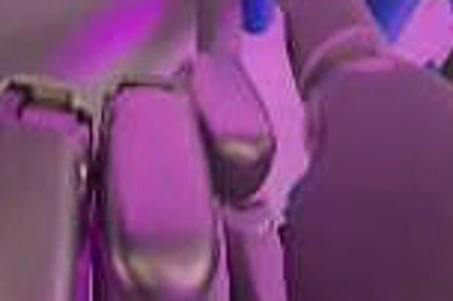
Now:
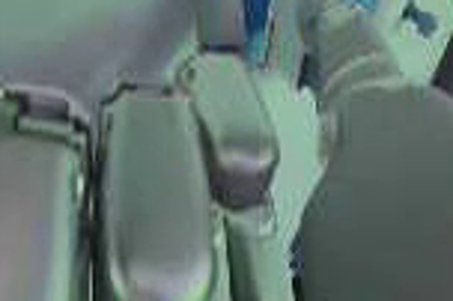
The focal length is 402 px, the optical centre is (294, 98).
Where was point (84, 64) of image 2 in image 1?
out of view
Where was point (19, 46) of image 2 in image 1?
out of view
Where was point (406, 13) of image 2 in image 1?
out of view
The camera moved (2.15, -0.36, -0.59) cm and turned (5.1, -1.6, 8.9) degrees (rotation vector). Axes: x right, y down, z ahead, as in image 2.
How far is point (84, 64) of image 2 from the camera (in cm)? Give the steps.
Same point in image 1: out of view, so can't triangulate
Depth by eye ≈ 12.0 cm
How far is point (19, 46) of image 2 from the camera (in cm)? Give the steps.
Same point in image 1: out of view, so can't triangulate
Depth by eye ≈ 10.1 cm
